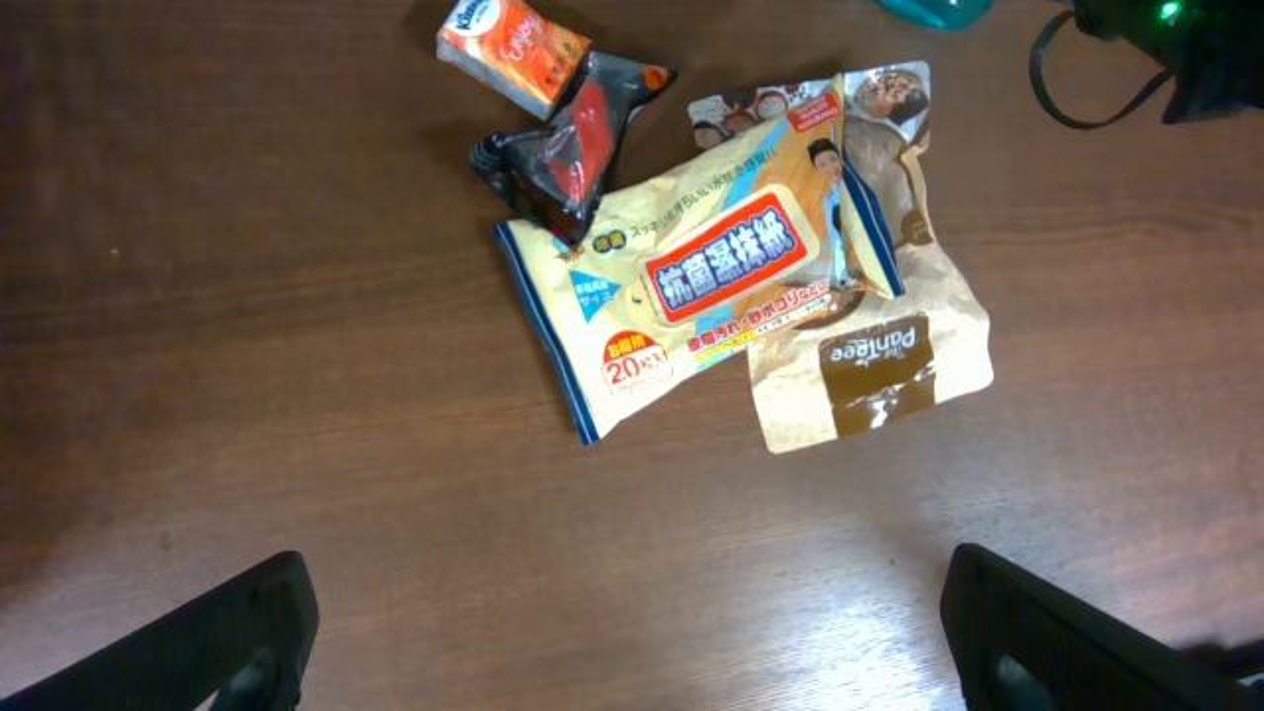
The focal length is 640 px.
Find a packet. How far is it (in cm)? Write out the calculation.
Position in the image: (700, 269)
Edges: (542, 335), (849, 200)
Span in the image = √((849 − 542)² + (335 − 200)²) = 335 px
Real span ≈ 18.5 cm
Distance = focal length × real span ÷ span in the image = 640 × 18.5 ÷ 335 = 35.3 cm
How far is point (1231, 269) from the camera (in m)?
0.50
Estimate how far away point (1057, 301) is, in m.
0.46
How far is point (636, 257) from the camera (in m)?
0.37
